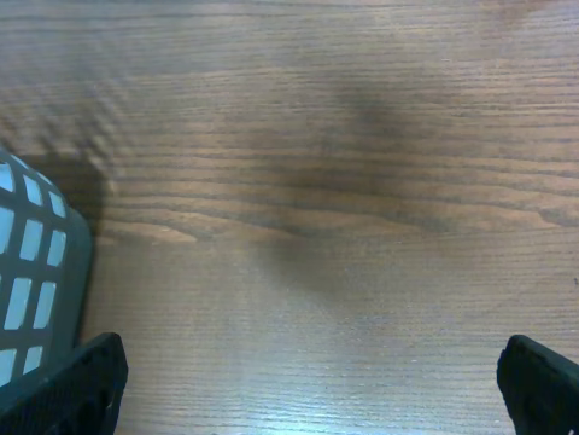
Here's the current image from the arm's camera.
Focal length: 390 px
the depth at the basket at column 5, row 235?
a: 7.5 inches
b: 23.7 inches
c: 13.4 inches
d: 4.3 inches
Answer:
a
Does the basket lie left or right of the jaws?
a: right
b: left
Answer:
b
